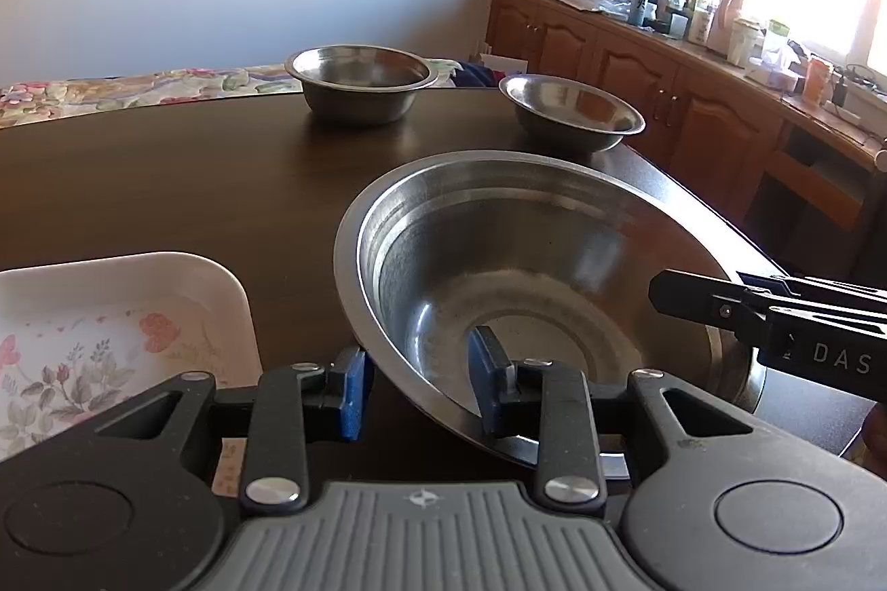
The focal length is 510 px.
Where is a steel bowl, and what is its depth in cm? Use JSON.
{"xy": [339, 90], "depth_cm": 36.6}
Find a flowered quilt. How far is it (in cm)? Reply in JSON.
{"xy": [22, 102], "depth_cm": 93.3}
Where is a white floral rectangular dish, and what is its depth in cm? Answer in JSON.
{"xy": [26, 353], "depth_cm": 15.9}
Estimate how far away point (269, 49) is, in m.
1.953
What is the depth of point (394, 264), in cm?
20.1
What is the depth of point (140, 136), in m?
0.349
